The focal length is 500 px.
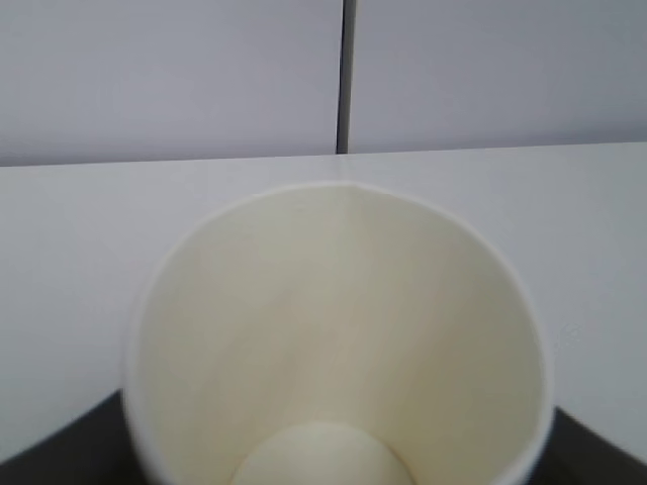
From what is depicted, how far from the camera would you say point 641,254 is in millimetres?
233

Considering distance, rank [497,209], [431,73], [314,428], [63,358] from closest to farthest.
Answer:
[314,428], [63,358], [497,209], [431,73]

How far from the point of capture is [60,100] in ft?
0.950

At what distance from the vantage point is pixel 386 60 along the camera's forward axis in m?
0.298

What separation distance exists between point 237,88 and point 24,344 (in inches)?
7.07

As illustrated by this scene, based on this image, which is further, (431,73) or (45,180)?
(431,73)

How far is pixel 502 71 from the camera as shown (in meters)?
0.316

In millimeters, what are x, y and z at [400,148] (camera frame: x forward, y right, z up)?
(331, 51, 52)

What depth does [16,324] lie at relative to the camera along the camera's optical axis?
0.183 m

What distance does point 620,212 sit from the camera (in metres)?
0.264

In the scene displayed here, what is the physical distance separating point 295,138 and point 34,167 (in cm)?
15.0

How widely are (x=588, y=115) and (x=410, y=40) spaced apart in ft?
0.476

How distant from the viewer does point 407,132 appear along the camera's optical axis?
1.071 ft

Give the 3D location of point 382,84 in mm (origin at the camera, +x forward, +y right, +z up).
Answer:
(306, 36, 87)

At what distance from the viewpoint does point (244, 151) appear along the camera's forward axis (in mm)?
317

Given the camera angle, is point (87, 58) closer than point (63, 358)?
No

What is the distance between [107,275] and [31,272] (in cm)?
3.1

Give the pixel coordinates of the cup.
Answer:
(339, 332)
